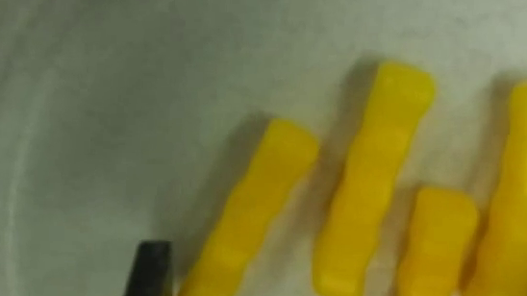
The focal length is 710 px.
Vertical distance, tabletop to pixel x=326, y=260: 0 millimetres
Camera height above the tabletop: 153 millimetres
